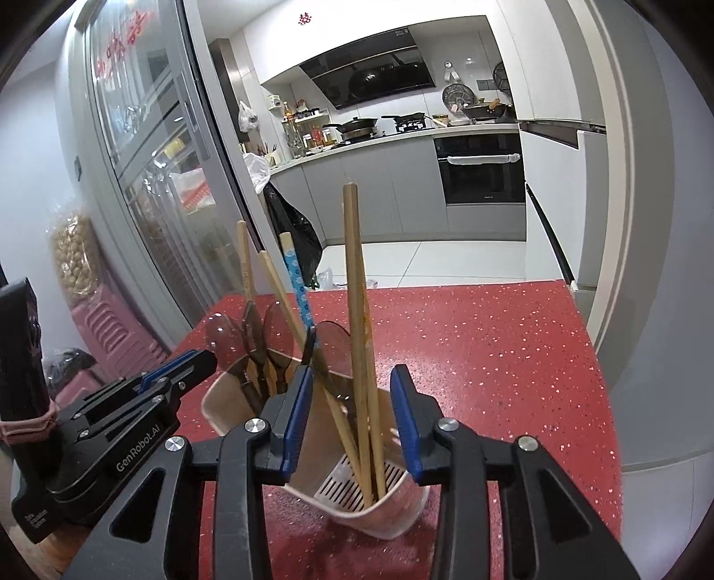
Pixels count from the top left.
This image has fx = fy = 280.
the spot at [341, 221] depth from viewpoint: 81.6 inches.
Distance (the spot at [411, 341], the spot at [462, 274]): 47.9 inches.
the spot at [411, 341] z distance from camera: 14.1 inches.
the spot at [318, 476] depth value: 8.2 inches.
range to the spot at [471, 236]: 65.8 inches.
camera-to-spot at [462, 274] distance: 56.2 inches.
distance from camera to the spot at [197, 375]: 6.0 inches.
the spot at [530, 295] depth: 14.0 inches.
